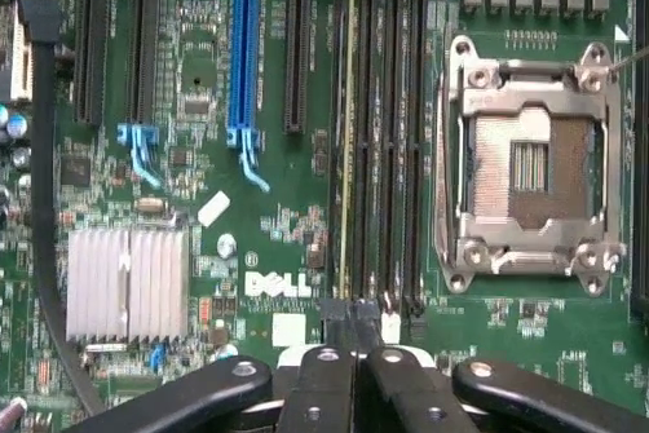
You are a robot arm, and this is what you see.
Would sliding the heatsink @ x=127, y=273 rightward in the image start closing the horizontal gap to the processor socket @ x=529, y=168?
A: no B: yes
-> B
If y coordinates were measured upward from the bottom edge of the photo, which of the processor socket @ x=529, y=168 or the heatsink @ x=127, y=273 would have the smaller y?
A: the heatsink B: the processor socket
-> A
A vertical partition drawn in the image halfway between the heatsink @ x=127, y=273 and the processor socket @ x=529, y=168 splits the picture in two. Which part holds the processor socket @ x=529, y=168: left or right?
A: left B: right
-> B
